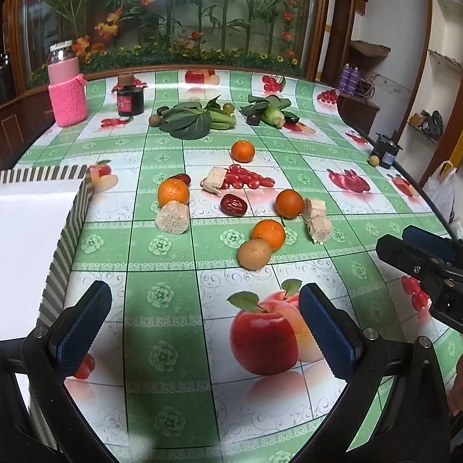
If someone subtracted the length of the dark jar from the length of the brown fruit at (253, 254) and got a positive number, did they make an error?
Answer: yes
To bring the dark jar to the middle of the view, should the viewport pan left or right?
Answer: left
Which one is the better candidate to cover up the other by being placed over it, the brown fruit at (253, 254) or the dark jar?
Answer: the dark jar
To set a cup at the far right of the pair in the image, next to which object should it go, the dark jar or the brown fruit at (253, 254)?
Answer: the brown fruit
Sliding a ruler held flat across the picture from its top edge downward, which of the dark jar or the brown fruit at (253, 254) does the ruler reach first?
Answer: the dark jar
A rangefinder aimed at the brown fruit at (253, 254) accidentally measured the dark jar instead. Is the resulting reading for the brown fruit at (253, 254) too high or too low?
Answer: too high
